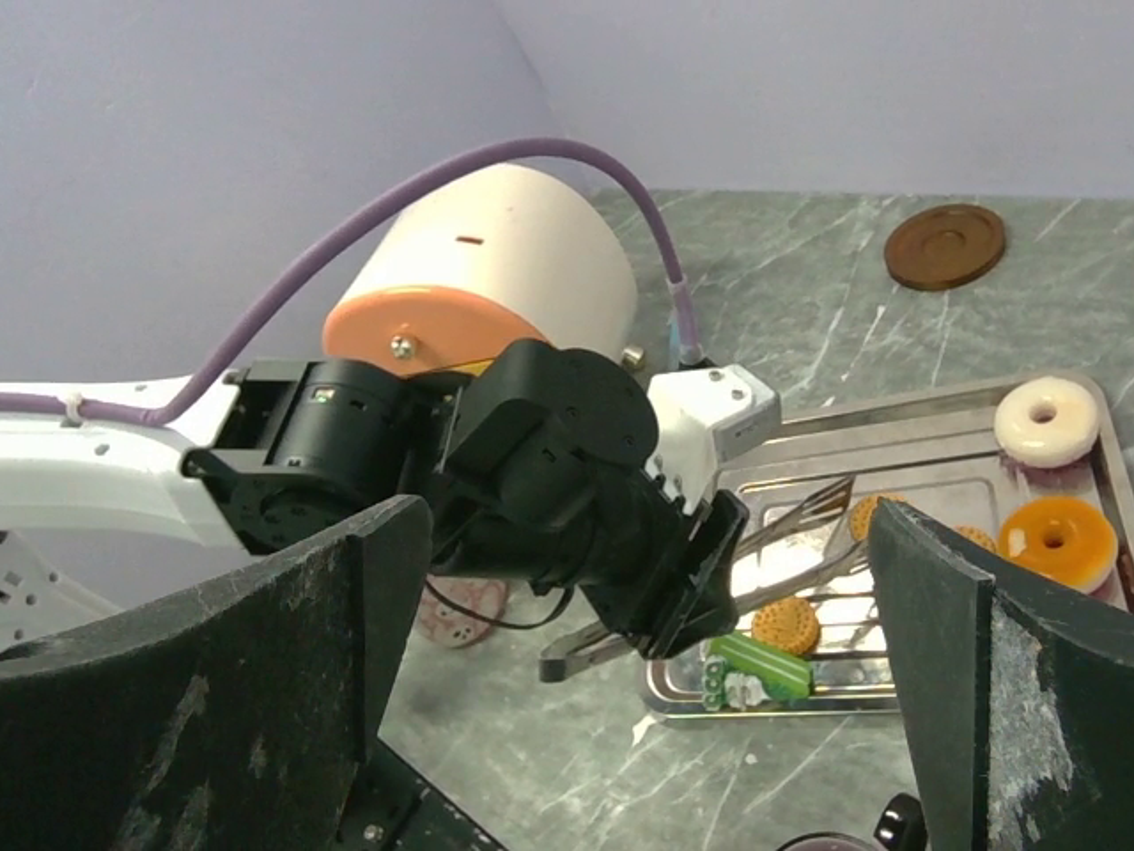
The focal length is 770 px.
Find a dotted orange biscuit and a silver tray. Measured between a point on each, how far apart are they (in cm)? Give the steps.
Dotted orange biscuit: at (785, 621), depth ≈ 54.6 cm
Silver tray: at (909, 442), depth ≈ 61.3 cm
Difference in the image plane ≈ 16.6 cm
Depth difference = 61.3 - 54.6 = 6.7 cm
Distance = √(difference in the image plane² + depth difference²) = √(16.6² + 6.7²) = 17.9 cm
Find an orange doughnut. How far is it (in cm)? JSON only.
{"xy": [1056, 539], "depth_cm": 49.1}
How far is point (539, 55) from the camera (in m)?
0.97
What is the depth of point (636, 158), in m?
1.01
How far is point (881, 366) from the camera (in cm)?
67.6
